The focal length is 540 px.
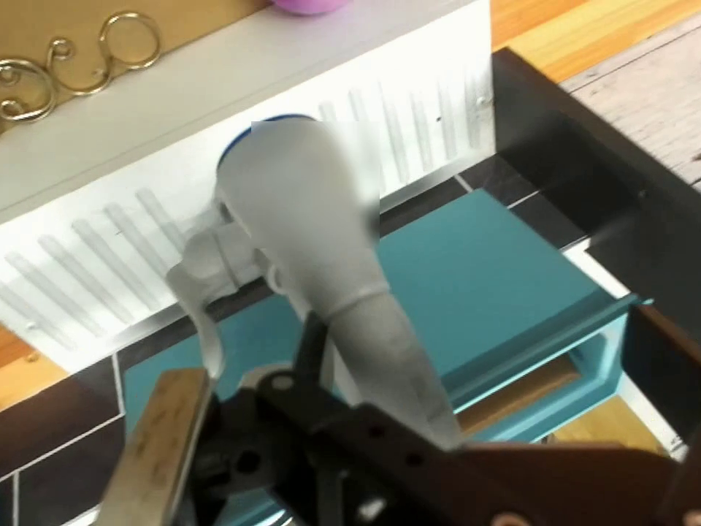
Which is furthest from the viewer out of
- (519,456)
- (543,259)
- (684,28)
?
(684,28)

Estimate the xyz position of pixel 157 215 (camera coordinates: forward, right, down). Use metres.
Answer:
(0.304, -0.107, -0.027)

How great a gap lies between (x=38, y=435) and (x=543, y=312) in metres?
0.300

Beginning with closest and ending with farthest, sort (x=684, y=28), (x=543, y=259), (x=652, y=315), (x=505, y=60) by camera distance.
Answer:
(x=652, y=315)
(x=543, y=259)
(x=505, y=60)
(x=684, y=28)

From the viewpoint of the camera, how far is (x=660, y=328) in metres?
0.135

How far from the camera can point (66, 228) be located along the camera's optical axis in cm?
29.2

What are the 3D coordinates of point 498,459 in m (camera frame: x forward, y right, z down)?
(0.090, 0.025, 0.034)

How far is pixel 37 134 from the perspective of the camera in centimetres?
31.2

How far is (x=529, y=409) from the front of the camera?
29.7 centimetres

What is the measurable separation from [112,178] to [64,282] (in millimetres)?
74

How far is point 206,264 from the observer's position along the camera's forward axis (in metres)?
0.284

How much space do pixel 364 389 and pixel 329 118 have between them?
192mm

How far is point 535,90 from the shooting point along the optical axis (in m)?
0.283

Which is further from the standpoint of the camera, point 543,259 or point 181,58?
point 181,58

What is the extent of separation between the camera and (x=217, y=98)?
0.946ft

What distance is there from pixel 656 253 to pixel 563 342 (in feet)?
0.228

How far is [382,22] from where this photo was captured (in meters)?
0.288

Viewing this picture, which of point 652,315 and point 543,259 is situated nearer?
point 652,315

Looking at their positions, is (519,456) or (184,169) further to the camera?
(184,169)

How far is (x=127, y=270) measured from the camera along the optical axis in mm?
322

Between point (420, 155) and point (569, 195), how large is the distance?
96 millimetres

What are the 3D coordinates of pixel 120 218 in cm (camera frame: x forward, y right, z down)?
(29.8, -12.4, -2.4)

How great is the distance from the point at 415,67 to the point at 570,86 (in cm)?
11.8
